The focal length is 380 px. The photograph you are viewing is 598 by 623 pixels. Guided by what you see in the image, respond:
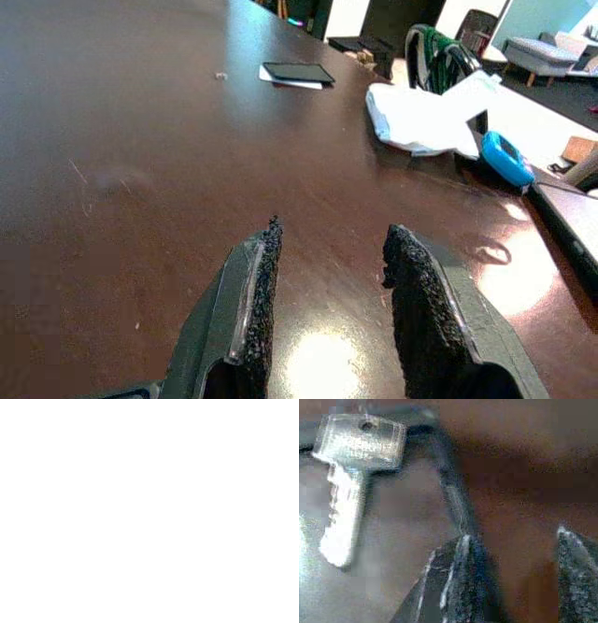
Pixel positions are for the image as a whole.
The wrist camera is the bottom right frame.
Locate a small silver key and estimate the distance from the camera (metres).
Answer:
[353,478], 0.123 metres

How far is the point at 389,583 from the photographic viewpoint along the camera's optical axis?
0.111m

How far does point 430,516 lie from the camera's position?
12.0cm

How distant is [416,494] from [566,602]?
58mm

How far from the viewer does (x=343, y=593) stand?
0.353 feet

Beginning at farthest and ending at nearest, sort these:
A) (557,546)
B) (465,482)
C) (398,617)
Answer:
(465,482) → (557,546) → (398,617)

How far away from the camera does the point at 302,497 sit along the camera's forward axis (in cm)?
12.0

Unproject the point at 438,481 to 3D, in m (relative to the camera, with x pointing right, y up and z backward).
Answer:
(-0.003, 0.010, -0.128)

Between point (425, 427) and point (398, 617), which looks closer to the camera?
point (398, 617)

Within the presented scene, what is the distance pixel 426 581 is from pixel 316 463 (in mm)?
71

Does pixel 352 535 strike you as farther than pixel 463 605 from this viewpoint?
Yes

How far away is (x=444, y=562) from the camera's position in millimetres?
89

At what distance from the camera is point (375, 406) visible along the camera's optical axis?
13.9 centimetres

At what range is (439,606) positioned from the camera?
78mm

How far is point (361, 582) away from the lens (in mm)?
110

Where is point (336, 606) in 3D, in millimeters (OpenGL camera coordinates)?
(-31, -26, -106)

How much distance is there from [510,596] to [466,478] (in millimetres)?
46
